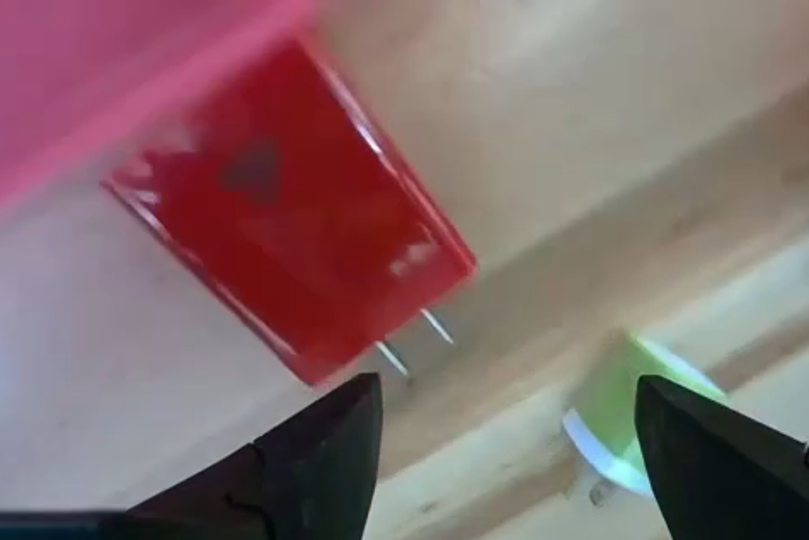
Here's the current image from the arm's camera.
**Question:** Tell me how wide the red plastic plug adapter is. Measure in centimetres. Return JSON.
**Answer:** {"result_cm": 5.4}

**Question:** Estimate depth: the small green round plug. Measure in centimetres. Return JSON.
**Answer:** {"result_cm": 15.3}

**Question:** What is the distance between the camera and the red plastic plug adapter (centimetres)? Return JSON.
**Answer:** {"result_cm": 10.2}

